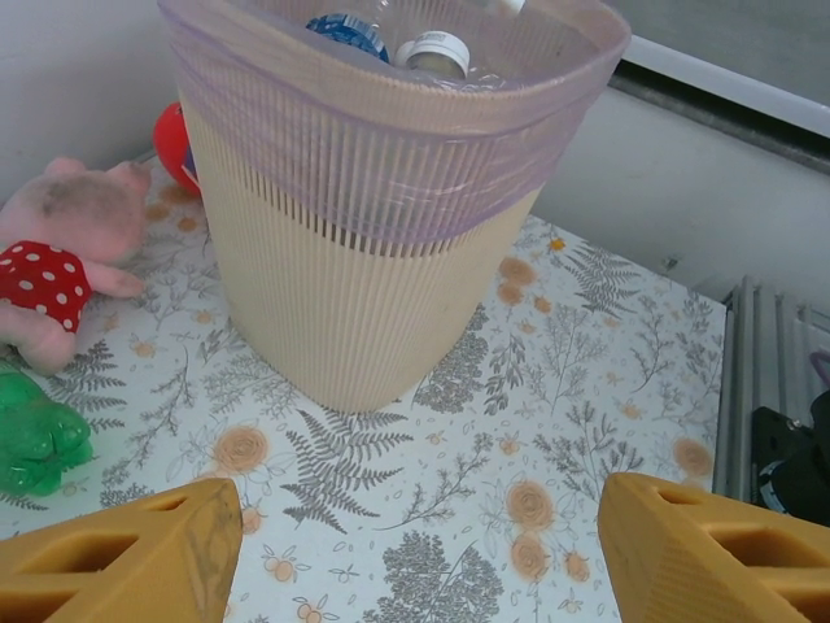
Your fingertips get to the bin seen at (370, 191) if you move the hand 2.2 centimetres left, 2.1 centimetres up and 16.8 centimetres forward.
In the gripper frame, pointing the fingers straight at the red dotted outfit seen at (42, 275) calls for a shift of 29.2 centimetres left and 7.2 centimetres down.
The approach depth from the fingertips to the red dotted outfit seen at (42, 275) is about 29.6 centimetres.
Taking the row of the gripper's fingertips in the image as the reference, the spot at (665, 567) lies below it.
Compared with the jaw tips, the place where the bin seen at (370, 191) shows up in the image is higher.
